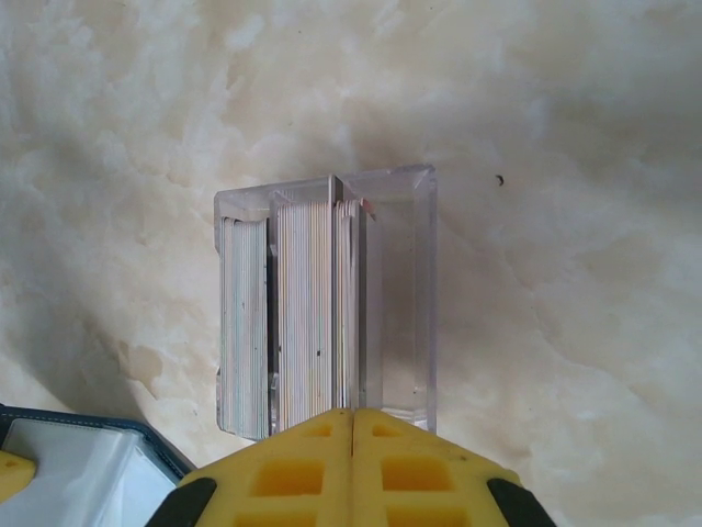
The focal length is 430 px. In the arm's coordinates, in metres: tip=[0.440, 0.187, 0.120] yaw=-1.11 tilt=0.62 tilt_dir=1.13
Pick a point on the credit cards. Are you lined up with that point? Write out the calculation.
Credit cards: pixel (303, 320)
Spot straight below the gripper: (450, 353)
Error right in the picture ≈ -0.036 m
Error up in the picture ≈ 0.019 m
Picture right, in the arm's axes = (cos(yaw), sin(yaw)) = (cos(-1.11), sin(-1.11)) = (0.445, -0.896)
Picture up, in the arm's axes = (-sin(yaw), cos(yaw)) = (0.896, 0.445)
Move = error right × picture right + error up × picture up = -0.036 × (0.445, -0.896) + 0.019 × (0.896, 0.445) = (0.001, 0.041) m
Target = tip + move = (0.440, 0.187) + (0.001, 0.041) = (0.441, 0.228) m
Length of the move = √(0.001² + 0.041²) = 0.041 m
Lined up (within 0.02 m)? 0.041 ≥ 0.02, so no
